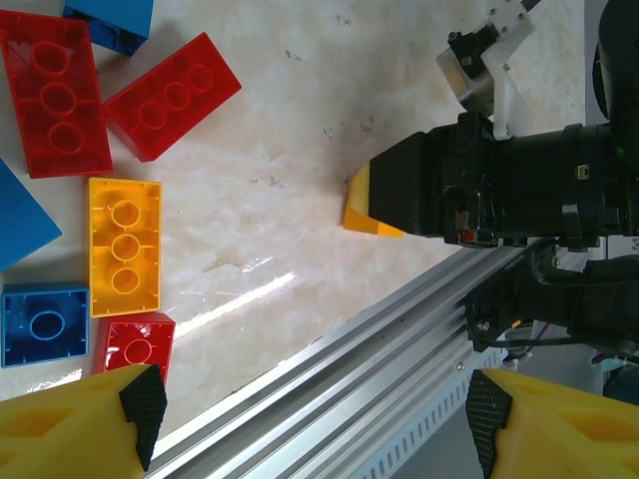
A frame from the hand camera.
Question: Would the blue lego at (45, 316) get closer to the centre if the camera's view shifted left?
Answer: yes

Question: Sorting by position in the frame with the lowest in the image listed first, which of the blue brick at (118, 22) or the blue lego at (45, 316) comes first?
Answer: the blue lego

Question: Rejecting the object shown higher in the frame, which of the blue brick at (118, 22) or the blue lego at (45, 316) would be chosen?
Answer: the blue lego

